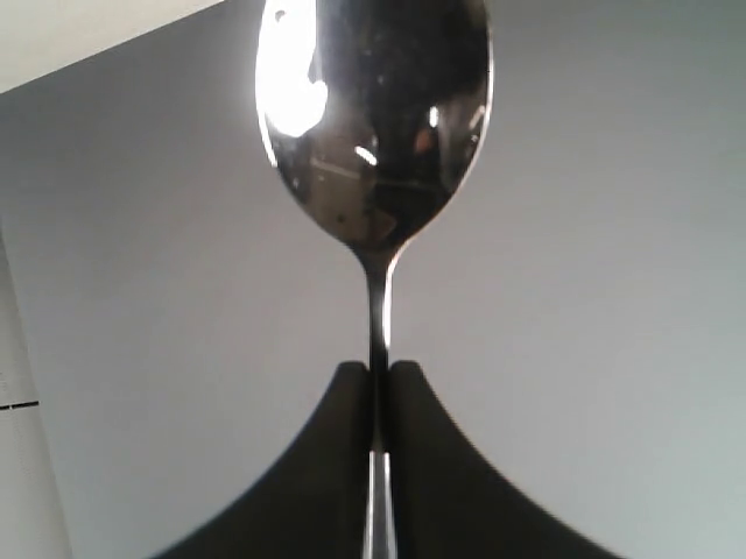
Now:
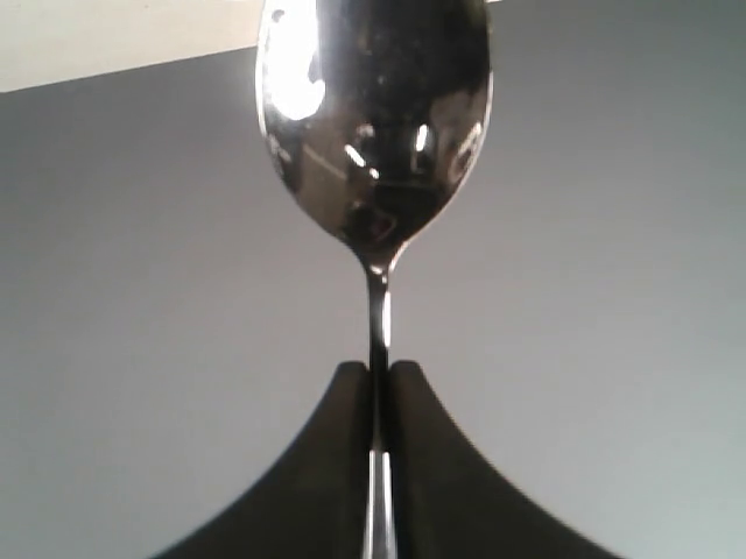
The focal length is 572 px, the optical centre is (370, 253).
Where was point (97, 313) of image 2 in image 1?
[172, 257]
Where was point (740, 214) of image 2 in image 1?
[725, 88]
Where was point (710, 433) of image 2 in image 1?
[711, 299]
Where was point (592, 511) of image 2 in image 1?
[605, 380]
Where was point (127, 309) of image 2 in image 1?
[195, 250]
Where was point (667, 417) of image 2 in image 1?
[668, 288]
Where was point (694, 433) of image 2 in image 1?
[695, 300]
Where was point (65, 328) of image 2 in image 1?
[150, 272]
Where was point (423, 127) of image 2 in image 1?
moved
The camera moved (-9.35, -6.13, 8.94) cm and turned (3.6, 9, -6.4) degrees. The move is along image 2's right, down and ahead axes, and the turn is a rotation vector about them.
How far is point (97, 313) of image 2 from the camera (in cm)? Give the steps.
In image 1: (172, 257)
Lens distortion: small
Corrected for the turn = (172, 257) rotated by (-3.6, -9, 6.4) degrees = (63, 266)
Shift in y = 266 - 313 = -47 px
Pixels from centre = 266 - 253 = 13 px
Depth = (focal length * move down - pixels from centre * move ahead) / shift = (572 * (-6.13) - 13 * 8.94) / (-47) = (-3506.36 - 116.22) / (-47) = -3622.58 / (-47) = 77.1 cm
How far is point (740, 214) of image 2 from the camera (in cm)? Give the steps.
In image 1: (725, 88)
Lens distortion: small
Corrected for the turn = (725, 88) rotated by (-3.6, -9, 6.4) degrees = (620, 170)
Shift in x = 620 - 740 = -120 px
Pixels from centre = 620 - 370 = 250 px
Depth = (focal length * move right - pixels from centre * move ahead) / shift = (572 * (-9.35) - 250 * 8.94) / (-120) = (-5348.2 - 2235) / (-120) = -7583.2 / (-120) = 63.2 cm
